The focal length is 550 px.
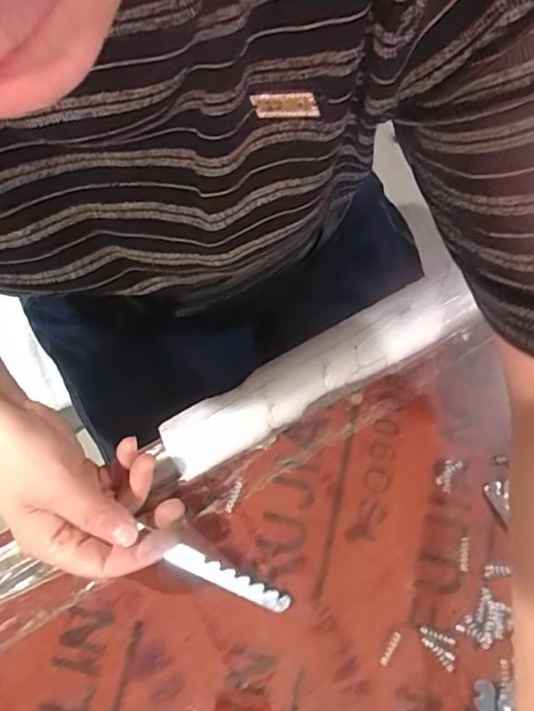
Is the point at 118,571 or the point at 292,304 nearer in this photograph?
the point at 118,571

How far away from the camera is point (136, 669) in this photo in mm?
348

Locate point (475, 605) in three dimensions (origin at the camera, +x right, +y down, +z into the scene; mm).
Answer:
(137, 163, 362)

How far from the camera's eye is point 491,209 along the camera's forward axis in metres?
0.214

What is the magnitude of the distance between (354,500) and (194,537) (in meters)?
0.111

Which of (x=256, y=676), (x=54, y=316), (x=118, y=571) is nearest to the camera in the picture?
(x=118, y=571)

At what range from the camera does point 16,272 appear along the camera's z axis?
0.283 meters

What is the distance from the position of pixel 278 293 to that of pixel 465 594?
1.020 ft

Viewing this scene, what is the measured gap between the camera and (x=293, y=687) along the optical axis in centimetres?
35.0

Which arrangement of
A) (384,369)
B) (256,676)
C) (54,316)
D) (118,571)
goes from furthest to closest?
(54,316), (384,369), (256,676), (118,571)

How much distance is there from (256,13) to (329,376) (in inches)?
9.38

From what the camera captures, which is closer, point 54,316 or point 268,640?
point 268,640

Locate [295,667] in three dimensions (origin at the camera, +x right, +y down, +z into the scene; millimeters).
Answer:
(18, 198, 352)

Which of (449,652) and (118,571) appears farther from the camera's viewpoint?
(449,652)

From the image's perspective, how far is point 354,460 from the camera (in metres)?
0.386

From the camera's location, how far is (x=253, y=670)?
351 mm

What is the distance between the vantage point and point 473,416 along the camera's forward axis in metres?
0.394

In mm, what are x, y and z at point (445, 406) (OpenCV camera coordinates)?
(128, 37, 396)

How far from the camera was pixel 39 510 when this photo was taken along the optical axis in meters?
0.303

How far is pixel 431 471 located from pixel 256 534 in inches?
5.06

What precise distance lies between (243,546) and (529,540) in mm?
178

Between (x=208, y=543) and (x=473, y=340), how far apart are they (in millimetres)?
237

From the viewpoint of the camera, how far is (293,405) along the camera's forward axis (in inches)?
14.96
